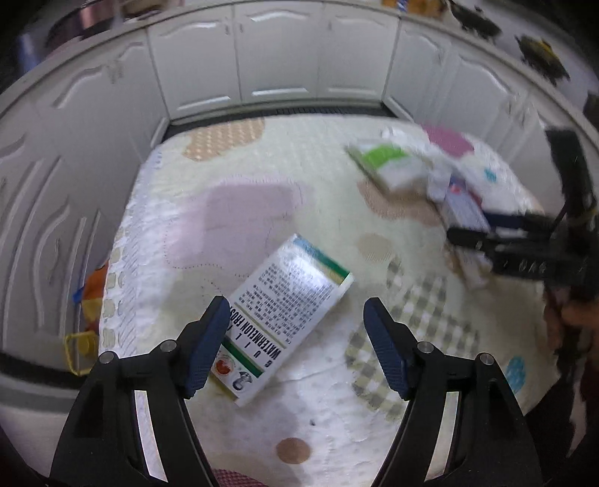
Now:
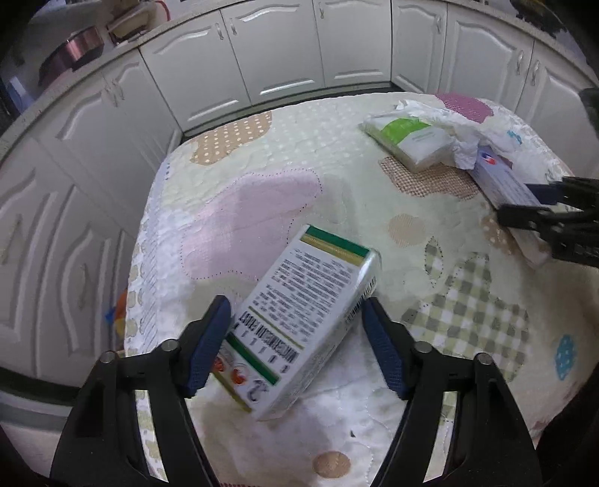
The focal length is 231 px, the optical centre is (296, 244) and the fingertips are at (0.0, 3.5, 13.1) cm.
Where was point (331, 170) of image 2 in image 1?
[313, 184]
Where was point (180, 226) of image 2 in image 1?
[166, 216]
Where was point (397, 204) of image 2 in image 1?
[368, 224]
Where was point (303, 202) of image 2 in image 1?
[285, 210]
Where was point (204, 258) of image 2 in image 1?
[186, 249]
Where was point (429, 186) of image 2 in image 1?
[399, 211]
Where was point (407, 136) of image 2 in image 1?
[387, 163]
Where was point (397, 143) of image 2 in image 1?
[376, 168]
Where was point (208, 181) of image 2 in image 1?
[198, 176]
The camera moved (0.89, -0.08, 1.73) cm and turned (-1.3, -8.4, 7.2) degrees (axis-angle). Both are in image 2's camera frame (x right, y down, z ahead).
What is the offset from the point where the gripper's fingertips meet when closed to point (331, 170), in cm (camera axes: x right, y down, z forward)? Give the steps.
Match in image 1: (313, 184)
Lens distortion: small
Corrected for the turn = (313, 184) rotated by (1.3, 8.4, -7.2) degrees = (340, 173)
Shift in x = 340 - 331 = 9 px, too small to triangulate
Depth ≈ 18.9 cm
Right of the camera ≈ 3.0 cm
Down from the camera ≈ -6.4 cm
Offset = (right, down, depth) - fingertips = (3.0, -6.4, 18.9) - (0.0, 3.5, 13.1) = (3.0, -9.9, 5.8) cm
Is that point where the fingertips would close? no
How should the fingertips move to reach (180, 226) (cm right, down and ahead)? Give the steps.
Match in image 1: (166, 216)
Lens distortion: too large to triangulate
Depth ≈ 18.9 cm
Right of the camera ≈ -10.4 cm
Down from the camera ≈ -1.7 cm
Offset = (right, down, depth) - fingertips = (-10.4, -1.7, 18.9) - (0.0, 3.5, 13.1) = (-10.4, -5.2, 5.8) cm
Is that point where the fingertips would close? no
